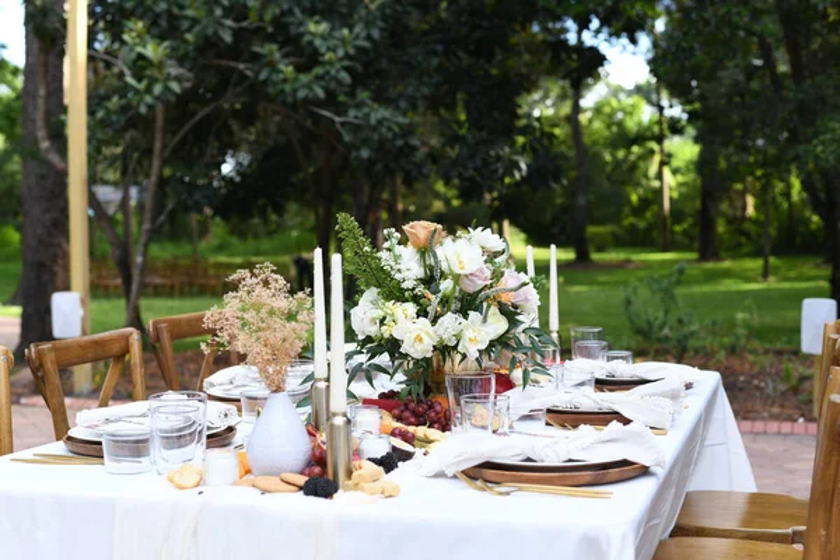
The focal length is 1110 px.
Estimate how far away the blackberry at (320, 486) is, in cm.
231.1
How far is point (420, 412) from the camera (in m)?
3.008
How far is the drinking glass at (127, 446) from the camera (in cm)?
253.3
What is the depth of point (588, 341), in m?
3.902
